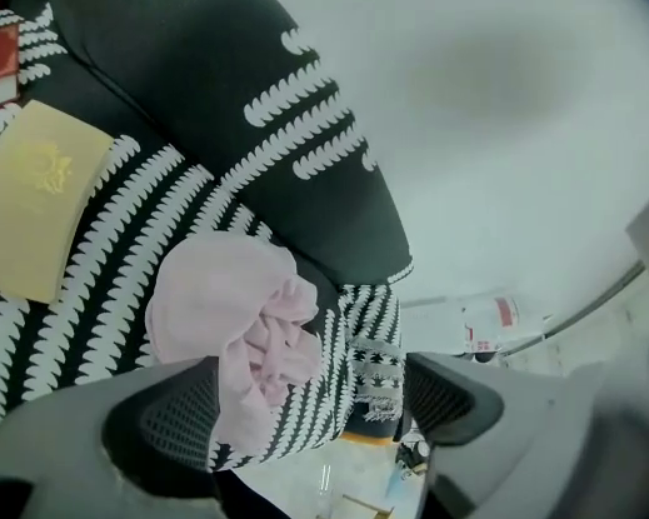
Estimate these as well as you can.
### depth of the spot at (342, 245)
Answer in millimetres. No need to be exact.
554

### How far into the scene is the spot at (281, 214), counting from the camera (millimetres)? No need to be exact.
449

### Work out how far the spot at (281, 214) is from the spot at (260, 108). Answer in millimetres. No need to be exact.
237

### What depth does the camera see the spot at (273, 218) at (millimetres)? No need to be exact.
457

